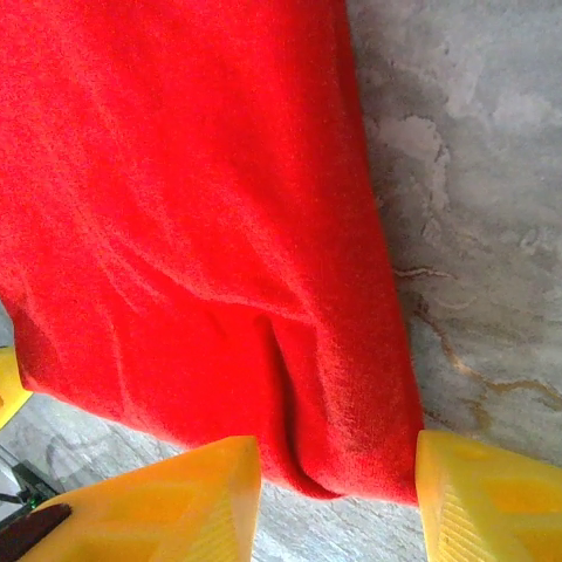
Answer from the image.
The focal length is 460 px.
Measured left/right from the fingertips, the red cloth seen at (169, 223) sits 4 cm to the left.
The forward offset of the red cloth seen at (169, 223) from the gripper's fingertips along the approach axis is 5 cm.
